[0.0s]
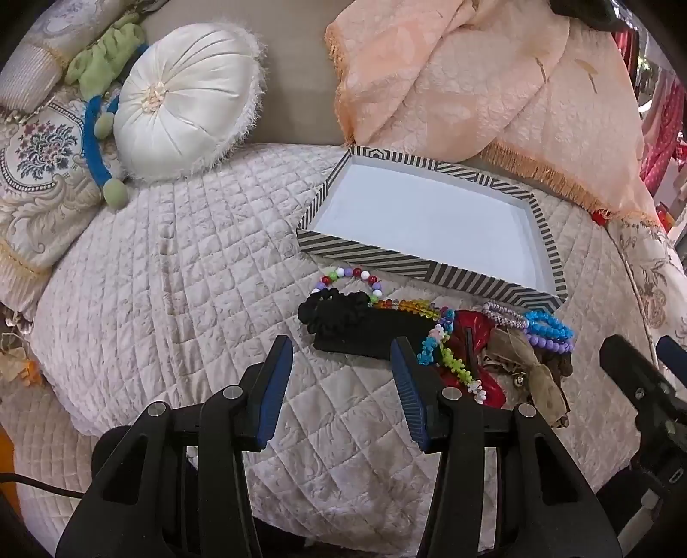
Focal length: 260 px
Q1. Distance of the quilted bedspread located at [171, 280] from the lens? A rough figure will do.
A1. 282 millimetres

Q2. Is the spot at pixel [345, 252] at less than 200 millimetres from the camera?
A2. no

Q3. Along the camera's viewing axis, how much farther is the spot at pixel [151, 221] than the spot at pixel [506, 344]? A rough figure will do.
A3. 147 millimetres

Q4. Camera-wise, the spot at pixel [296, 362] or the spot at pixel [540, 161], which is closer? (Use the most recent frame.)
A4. the spot at pixel [296, 362]

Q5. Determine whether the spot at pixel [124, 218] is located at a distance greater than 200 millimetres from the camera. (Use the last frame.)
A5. yes

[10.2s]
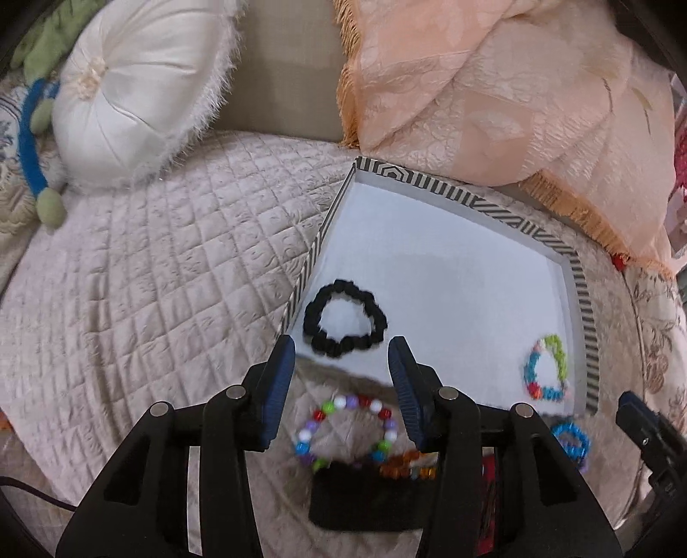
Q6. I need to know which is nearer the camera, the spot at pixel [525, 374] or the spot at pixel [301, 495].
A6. the spot at pixel [301, 495]

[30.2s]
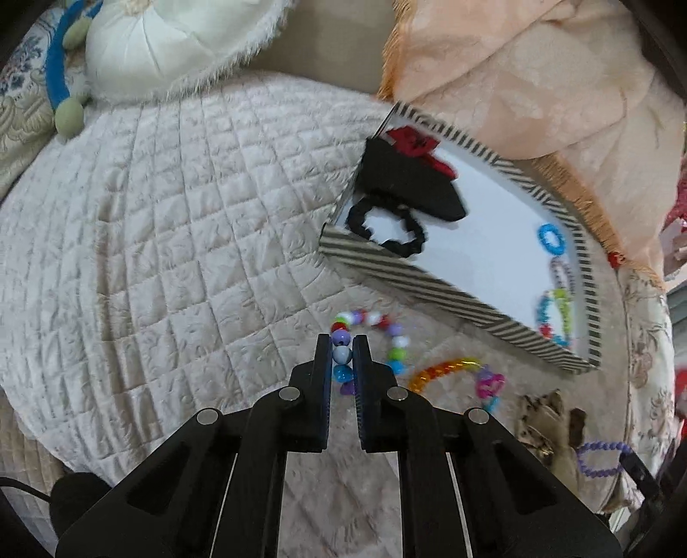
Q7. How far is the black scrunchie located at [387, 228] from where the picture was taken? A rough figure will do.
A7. 215 millimetres

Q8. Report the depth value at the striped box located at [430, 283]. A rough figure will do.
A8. 171 millimetres

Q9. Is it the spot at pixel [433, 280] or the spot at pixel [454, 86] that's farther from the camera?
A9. the spot at pixel [454, 86]

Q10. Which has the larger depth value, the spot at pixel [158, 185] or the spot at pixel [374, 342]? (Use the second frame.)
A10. the spot at pixel [158, 185]

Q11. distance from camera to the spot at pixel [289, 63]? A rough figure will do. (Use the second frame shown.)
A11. 291 millimetres

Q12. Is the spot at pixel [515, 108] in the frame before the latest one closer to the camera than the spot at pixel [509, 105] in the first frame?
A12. yes

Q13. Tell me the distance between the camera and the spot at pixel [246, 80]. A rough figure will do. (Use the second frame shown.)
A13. 314 millimetres

